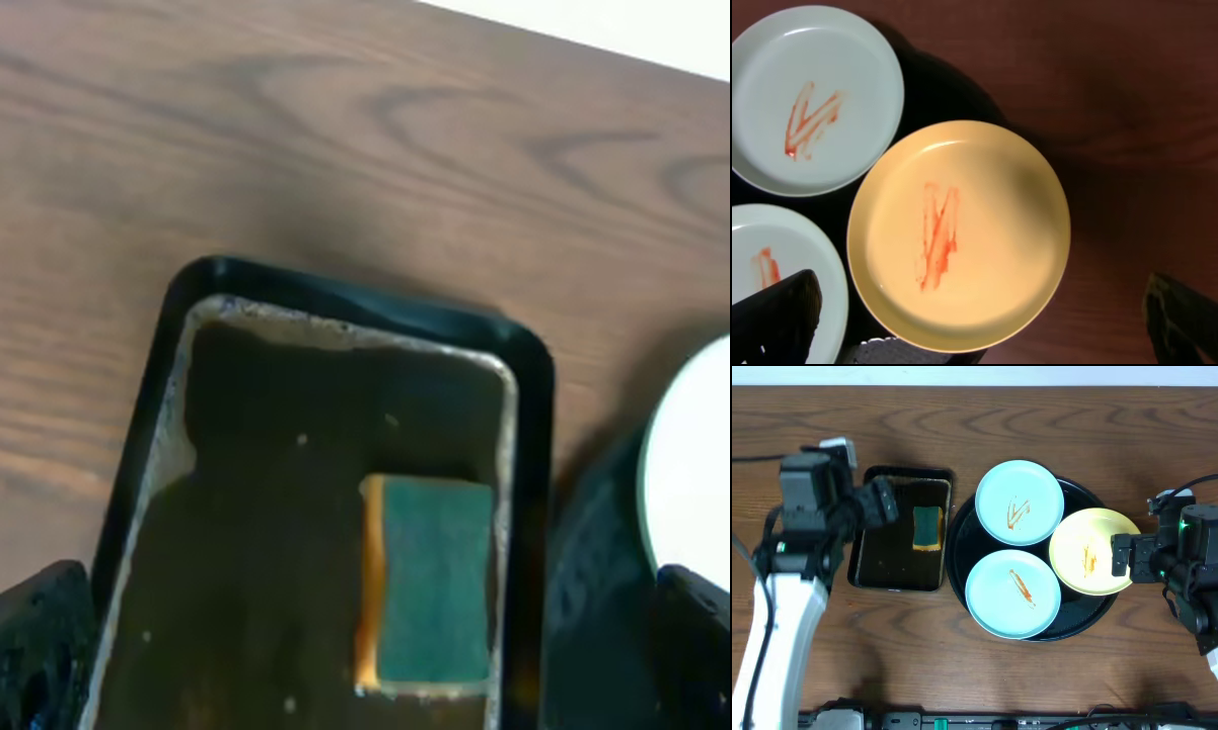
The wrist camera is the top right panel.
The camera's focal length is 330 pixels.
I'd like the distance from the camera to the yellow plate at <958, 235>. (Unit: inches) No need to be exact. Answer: Its depth is about 11 in.
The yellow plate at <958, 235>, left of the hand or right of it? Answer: Left, as far as I can tell.
